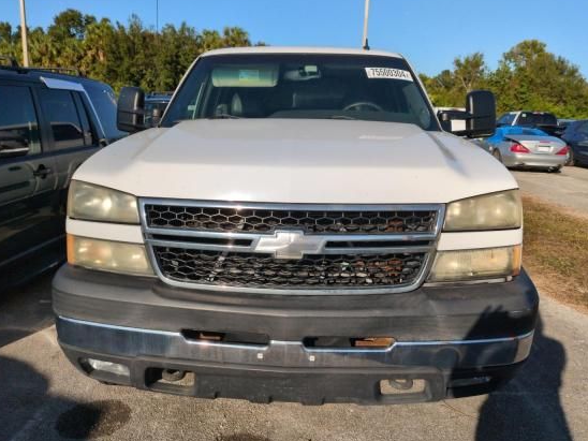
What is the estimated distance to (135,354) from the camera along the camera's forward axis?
213 centimetres

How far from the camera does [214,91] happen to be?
3782 mm

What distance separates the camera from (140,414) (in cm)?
279

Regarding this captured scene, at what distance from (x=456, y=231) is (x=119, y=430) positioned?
6.36 feet

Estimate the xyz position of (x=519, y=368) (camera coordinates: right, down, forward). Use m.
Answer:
(0.99, 0.65, 2.29)

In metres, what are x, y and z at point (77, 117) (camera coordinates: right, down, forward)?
(-2.22, -1.06, 5.29)

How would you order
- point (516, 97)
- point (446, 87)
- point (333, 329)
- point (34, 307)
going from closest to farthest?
1. point (333, 329)
2. point (34, 307)
3. point (516, 97)
4. point (446, 87)

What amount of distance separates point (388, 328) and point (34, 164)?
3513 mm

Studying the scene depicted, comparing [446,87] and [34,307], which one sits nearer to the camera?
[34,307]

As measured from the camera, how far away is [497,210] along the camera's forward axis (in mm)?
2281

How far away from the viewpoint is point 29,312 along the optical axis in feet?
13.3

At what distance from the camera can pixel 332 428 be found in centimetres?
276

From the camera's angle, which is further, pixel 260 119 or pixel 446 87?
pixel 446 87

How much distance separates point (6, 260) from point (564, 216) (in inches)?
336

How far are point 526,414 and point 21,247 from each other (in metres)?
3.81

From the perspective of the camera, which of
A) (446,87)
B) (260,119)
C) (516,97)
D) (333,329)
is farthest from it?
(446,87)

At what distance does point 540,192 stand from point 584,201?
1062mm

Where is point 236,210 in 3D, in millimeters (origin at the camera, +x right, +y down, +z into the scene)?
(-234, -39, 2111)

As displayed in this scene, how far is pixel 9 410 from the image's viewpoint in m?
2.78

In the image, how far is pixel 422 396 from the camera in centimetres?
223

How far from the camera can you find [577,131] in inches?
724

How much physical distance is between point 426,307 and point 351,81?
6.87ft

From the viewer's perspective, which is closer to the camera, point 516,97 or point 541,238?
point 541,238
